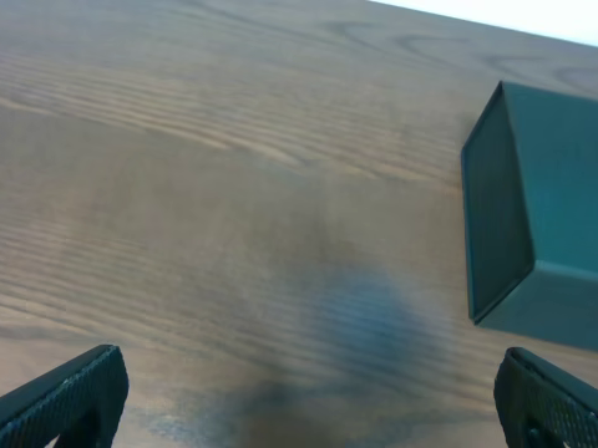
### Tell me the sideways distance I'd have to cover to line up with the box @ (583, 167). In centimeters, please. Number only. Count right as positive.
17.9

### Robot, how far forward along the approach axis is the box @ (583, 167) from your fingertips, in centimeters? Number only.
18.1

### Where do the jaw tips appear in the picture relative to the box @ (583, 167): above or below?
below

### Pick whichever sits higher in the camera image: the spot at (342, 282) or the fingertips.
the spot at (342, 282)

